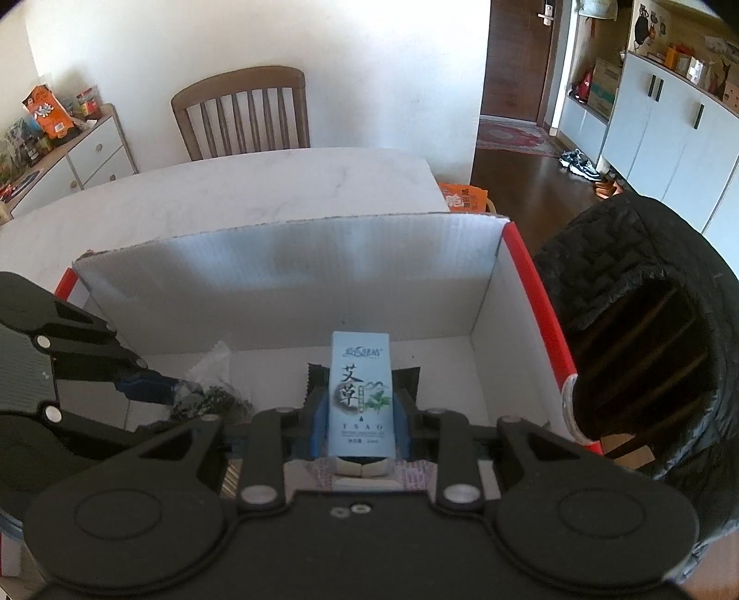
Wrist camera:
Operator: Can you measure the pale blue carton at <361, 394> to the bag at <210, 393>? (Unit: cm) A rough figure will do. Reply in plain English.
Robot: ~9 centimetres
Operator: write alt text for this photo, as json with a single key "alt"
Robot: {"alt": "a black gripper holding a light blue carton above an open cardboard box, with a dining area behind"}
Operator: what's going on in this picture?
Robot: a black gripper is holding a small light blue carton over an open white box with red edges, in a room with a pale table and a wooden chair.
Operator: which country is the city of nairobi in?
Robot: nairobi is in kenya.
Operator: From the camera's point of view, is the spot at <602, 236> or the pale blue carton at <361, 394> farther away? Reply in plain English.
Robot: The spot at <602, 236>, I'd say.
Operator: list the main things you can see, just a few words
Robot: gripper, blue carton, open box, table, chairs, cabinets, shoes, door
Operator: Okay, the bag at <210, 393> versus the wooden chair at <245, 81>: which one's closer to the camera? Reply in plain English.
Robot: I'd say the bag.
